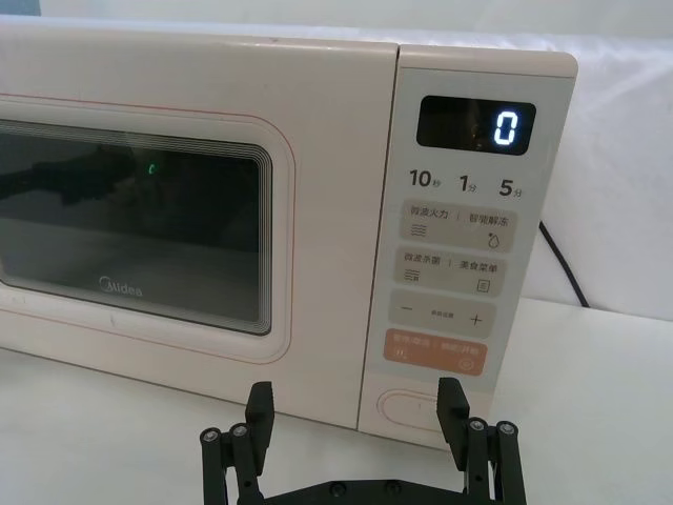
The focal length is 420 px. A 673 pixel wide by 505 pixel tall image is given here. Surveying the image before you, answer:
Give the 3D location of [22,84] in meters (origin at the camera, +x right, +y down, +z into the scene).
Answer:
(-0.187, -0.103, 0.242)

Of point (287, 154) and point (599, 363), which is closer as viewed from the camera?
point (287, 154)

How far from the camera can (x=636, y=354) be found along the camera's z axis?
41.9 cm

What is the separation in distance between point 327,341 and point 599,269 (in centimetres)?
39.2

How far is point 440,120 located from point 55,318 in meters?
0.309

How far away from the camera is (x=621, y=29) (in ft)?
1.614

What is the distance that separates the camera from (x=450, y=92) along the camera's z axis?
0.194 metres

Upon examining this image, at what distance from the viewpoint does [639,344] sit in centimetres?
43.6

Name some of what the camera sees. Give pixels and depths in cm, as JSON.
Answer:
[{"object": "orange-pink key", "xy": [436, 355], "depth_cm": 24.6}]

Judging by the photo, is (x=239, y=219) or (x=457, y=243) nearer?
(x=457, y=243)

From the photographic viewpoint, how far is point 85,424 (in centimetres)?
28.9

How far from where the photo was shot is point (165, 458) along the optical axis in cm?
26.9

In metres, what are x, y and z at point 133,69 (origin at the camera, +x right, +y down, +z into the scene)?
(-0.113, -0.103, 0.224)

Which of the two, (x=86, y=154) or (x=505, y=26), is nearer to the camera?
(x=86, y=154)

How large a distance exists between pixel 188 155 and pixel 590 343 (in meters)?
0.428

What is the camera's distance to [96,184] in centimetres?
26.3

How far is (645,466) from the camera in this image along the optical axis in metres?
0.288

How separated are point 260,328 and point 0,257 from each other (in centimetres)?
21.1
